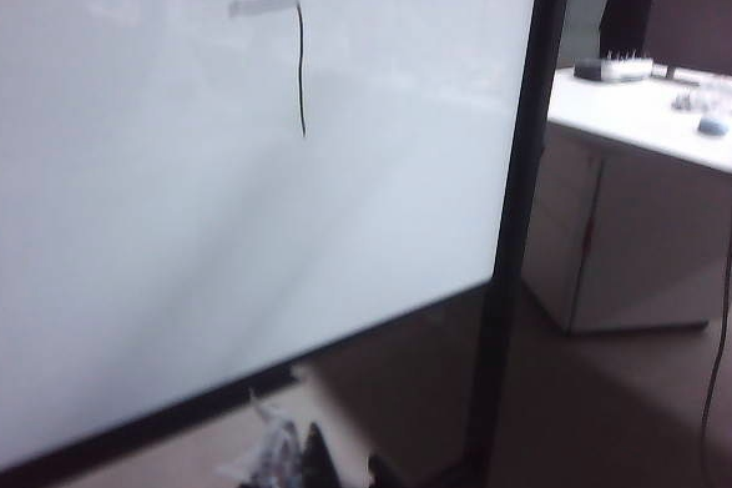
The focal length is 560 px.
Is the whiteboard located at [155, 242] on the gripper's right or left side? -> left
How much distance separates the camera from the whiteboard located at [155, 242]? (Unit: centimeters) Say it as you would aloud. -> forty-six centimetres
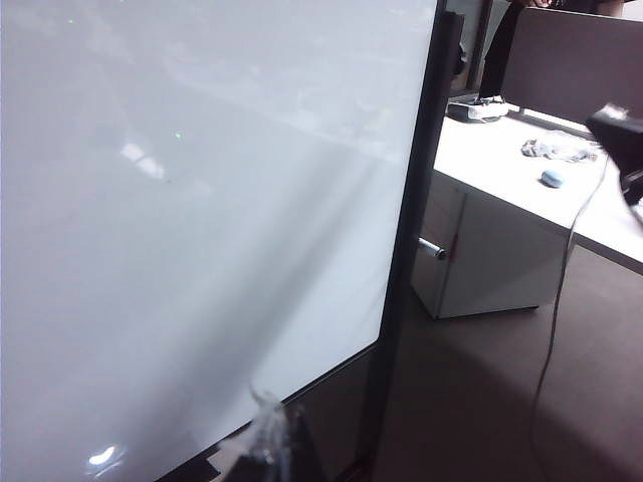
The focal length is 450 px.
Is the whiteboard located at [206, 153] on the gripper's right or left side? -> left
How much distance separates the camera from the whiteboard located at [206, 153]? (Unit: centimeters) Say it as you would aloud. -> thirty-eight centimetres
